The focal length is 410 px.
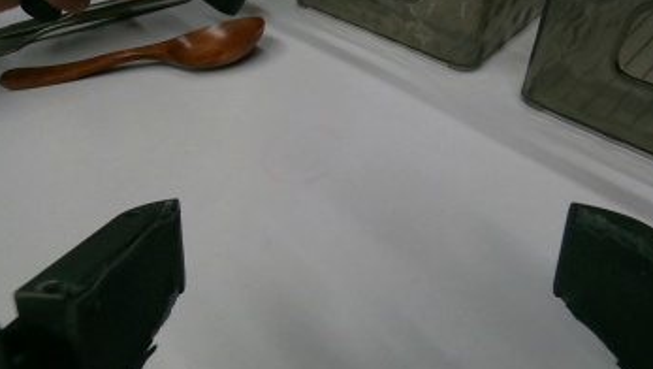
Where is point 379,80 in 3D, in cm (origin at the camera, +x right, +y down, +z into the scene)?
(2.9, -5.8, 22.9)

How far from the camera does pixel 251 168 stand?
0.200 m

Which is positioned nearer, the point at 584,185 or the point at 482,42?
the point at 584,185

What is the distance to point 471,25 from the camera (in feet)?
0.676

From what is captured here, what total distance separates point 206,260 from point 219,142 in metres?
0.071

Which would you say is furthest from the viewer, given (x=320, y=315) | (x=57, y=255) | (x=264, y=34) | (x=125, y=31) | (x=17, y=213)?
(x=125, y=31)

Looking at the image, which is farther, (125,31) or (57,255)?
(125,31)

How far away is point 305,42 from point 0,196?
19.2 centimetres

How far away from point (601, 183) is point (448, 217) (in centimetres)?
6.4

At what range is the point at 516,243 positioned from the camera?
0.508 feet

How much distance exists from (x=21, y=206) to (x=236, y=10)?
0.569 feet

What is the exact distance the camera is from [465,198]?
0.171m

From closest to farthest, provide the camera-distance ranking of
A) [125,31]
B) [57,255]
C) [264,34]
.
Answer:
[57,255], [264,34], [125,31]

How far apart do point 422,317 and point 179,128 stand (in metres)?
0.162

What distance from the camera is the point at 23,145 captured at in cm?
23.7

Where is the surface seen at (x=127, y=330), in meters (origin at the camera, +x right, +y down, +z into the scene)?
(-0.033, 0.024, 0.067)

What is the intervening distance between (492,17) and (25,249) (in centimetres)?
25.1

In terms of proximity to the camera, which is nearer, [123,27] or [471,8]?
[471,8]

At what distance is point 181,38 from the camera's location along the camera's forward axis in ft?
0.840

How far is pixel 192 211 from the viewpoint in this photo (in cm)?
18.8

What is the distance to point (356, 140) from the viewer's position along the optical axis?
202 mm

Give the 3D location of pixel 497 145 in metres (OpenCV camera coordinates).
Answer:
(0.078, -0.018, 0.186)

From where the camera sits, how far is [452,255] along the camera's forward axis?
0.156 m
